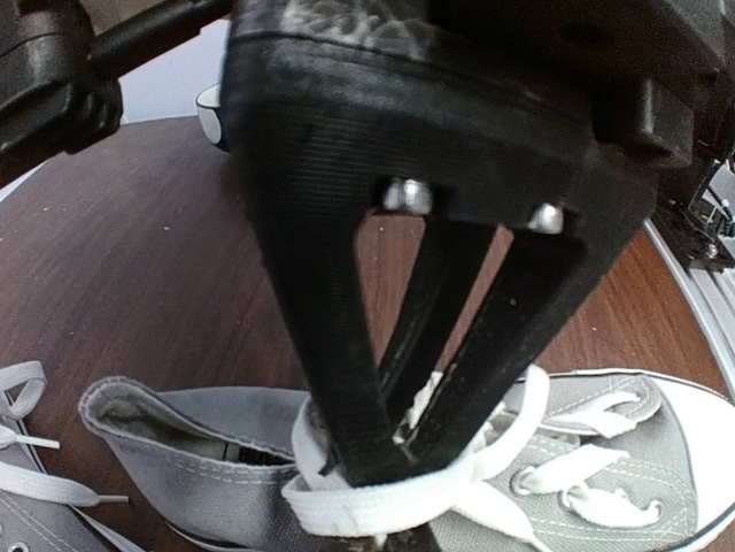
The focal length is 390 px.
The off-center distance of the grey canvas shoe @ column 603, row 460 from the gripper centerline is 2.7 inches to the right.
